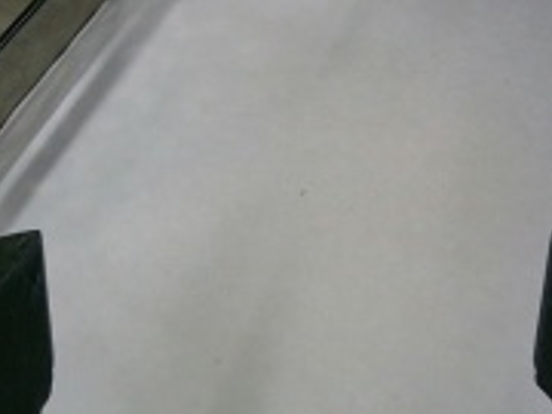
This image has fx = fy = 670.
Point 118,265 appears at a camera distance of 0.201 m.
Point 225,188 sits 0.220 m from the camera.
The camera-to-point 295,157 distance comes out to 0.230 m.
